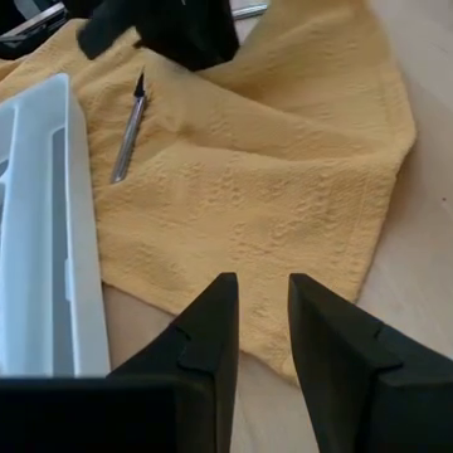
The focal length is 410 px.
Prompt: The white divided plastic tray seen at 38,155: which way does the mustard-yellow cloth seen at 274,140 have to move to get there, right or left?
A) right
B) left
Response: B

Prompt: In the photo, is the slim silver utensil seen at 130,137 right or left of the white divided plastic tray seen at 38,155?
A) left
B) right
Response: B

